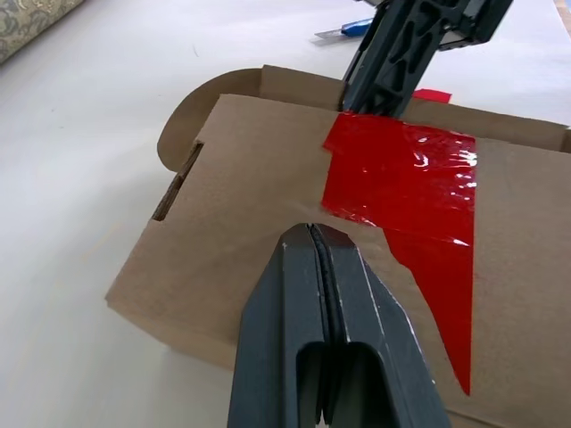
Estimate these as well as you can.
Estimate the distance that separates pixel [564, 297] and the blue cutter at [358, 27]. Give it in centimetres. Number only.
24

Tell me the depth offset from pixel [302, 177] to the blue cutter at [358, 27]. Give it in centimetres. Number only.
15

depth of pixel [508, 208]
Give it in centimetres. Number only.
11

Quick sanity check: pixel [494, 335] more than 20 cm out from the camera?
no

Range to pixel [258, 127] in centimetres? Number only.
13

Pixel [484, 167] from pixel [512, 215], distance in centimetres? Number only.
2

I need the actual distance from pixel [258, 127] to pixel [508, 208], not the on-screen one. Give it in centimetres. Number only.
9

